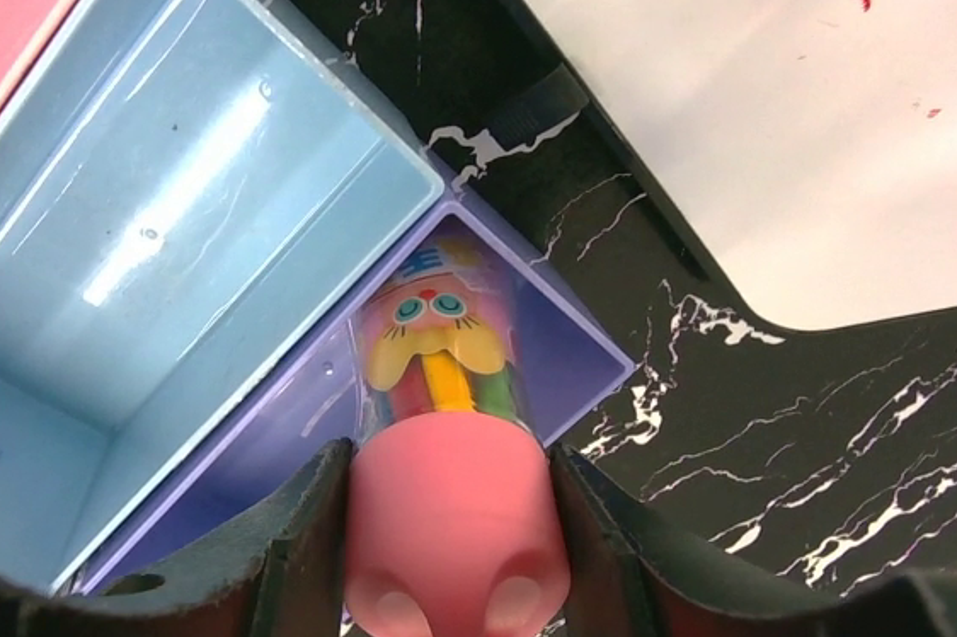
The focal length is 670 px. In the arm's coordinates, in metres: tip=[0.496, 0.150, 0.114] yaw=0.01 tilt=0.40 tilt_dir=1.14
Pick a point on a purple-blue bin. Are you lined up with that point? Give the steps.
Purple-blue bin: at (305, 407)
Spot straight below the gripper: (453, 451)
Offset right in the picture ≈ -0.039 m
Offset up in the picture ≈ -0.047 m (measured parallel to the ground, though from here the point appears above the landing spot)
Picture right, in the arm's axes = (cos(yaw), sin(yaw)) = (cos(0.01), sin(0.01)) = (1.000, 0.010)
Picture up, in the arm's axes = (-sin(yaw), cos(yaw)) = (-0.010, 1.000)
Move = offset right × picture right + offset up × picture up = -0.039 × (1.000, 0.010) + (-0.047) × (-0.010, 1.000) = (-0.039, -0.047) m
Goal = tip + move = (0.496, 0.150) + (-0.039, -0.047) = (0.457, 0.103) m
Distance to move = √((-0.039)² + (-0.047)²) = 0.061 m
Lined up (within 0.02 m)? 0.061 ≥ 0.02, so no
